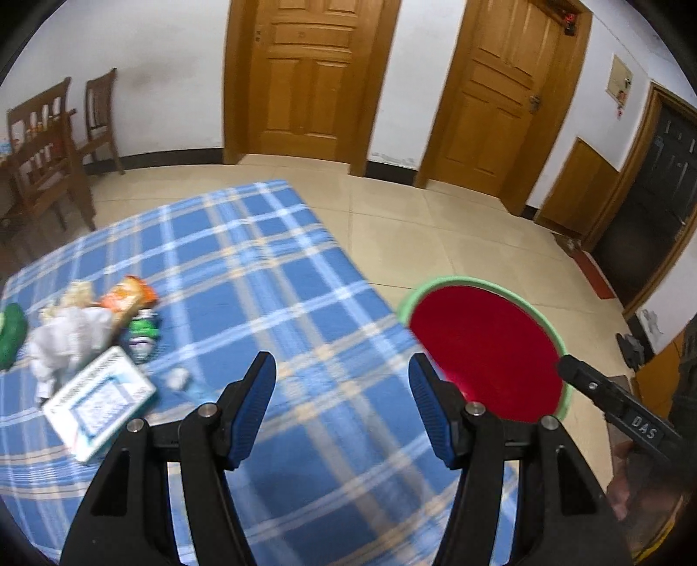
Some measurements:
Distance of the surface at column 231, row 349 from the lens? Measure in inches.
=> Roughly 7.9 in
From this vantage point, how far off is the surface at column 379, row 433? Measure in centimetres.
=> Roughly 17.4 cm
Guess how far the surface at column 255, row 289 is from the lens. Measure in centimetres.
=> Roughly 24.5 cm
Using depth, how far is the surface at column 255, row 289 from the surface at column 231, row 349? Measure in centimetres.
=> Roughly 6.6 cm
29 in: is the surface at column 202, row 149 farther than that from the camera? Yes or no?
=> Yes
